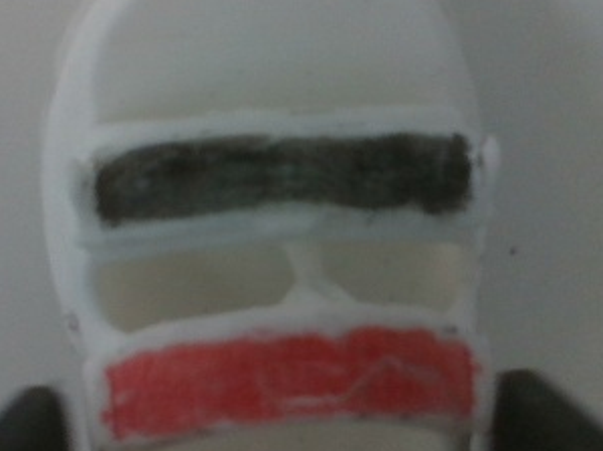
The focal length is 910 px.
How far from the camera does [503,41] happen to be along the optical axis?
0.15m

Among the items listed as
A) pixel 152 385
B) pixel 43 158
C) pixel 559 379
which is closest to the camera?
pixel 152 385

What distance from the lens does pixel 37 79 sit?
5.55 inches

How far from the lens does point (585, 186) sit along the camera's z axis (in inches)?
6.40

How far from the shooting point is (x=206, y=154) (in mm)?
101

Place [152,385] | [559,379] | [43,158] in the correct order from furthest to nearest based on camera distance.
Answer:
[559,379]
[43,158]
[152,385]

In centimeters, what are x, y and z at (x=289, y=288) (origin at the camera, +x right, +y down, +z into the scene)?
(-0.1, 0.7, 10.6)

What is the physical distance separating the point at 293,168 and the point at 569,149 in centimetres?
7.5

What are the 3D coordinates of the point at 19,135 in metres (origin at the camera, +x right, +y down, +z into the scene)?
(-0.045, -0.014, 0.145)

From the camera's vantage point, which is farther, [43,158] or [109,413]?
[43,158]

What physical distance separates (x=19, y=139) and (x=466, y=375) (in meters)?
0.08

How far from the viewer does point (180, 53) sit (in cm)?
10.4

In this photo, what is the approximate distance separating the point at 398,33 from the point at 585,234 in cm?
7.3

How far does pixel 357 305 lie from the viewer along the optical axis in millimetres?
101

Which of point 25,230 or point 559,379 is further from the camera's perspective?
point 559,379

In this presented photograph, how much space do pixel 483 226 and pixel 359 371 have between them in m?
0.05

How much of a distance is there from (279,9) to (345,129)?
17 mm

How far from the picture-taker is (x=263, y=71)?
0.10m

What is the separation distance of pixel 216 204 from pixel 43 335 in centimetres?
6.7

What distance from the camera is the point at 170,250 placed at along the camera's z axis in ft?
0.34

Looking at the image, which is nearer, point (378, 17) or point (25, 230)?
point (378, 17)

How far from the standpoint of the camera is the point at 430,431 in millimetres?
104

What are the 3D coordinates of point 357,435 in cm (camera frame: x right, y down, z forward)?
(0.6, 2.4, 10.3)
